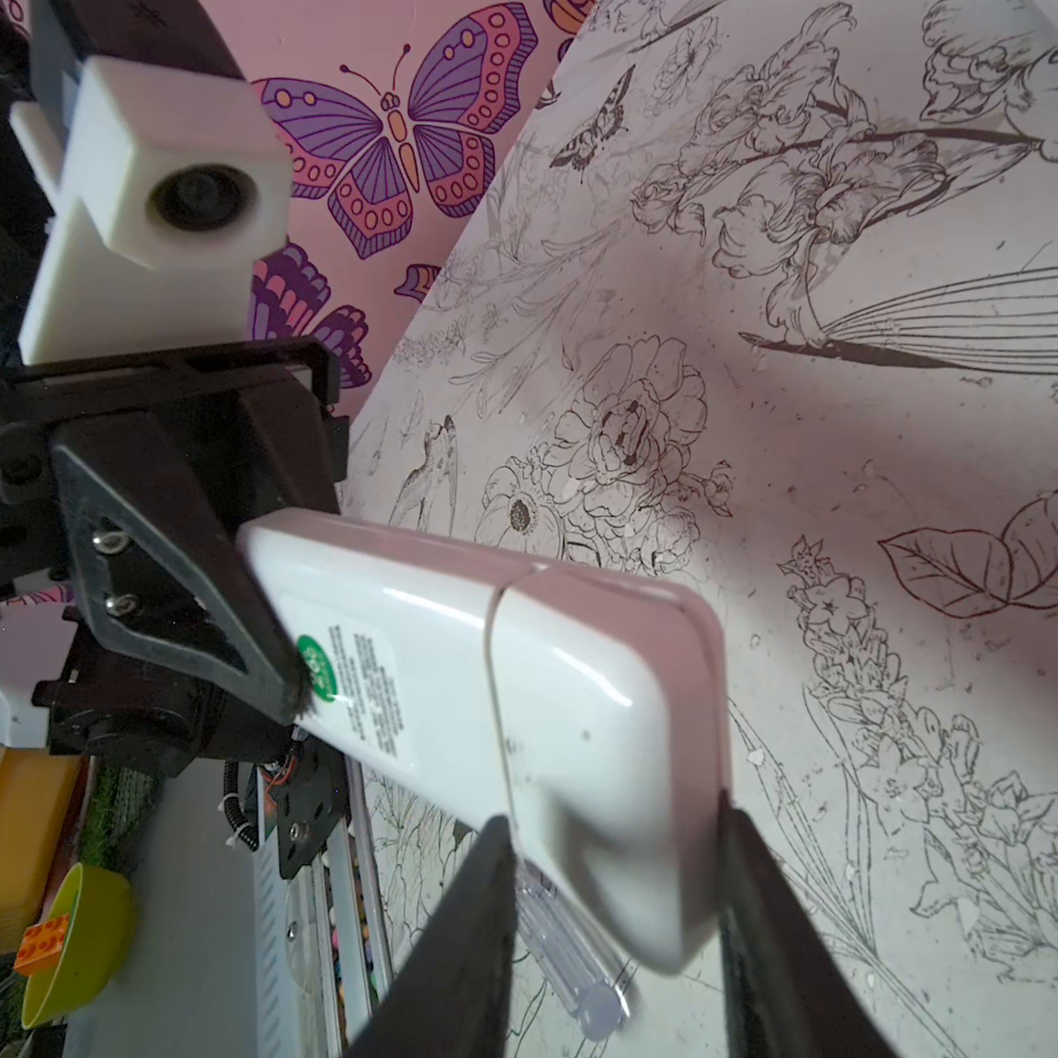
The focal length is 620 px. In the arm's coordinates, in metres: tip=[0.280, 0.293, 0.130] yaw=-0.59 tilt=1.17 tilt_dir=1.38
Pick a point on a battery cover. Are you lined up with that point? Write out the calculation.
Battery cover: pixel (605, 722)
Going straight down, the gripper lands at: (605, 849)
Error right in the image ≈ 0.011 m
Error up in the image ≈ 0.014 m
Image right, in the arm's axes = (cos(yaw), sin(yaw)) = (cos(-0.59), sin(-0.59)) = (0.831, -0.556)
Image up, in the arm's axes = (-sin(yaw), cos(yaw)) = (0.556, 0.831)
Move = error right · image right + error up · image up = 0.011 · (0.831, -0.556) + 0.014 · (0.556, 0.831) = (0.017, 0.006) m
New position = tip + move = (0.280, 0.293) + (0.017, 0.006) = (0.297, 0.299) m
Length of the move = √(0.017² + 0.006²) = 0.018 m
Lined up (within 0.02 m)? 0.018 < 0.02, so yes
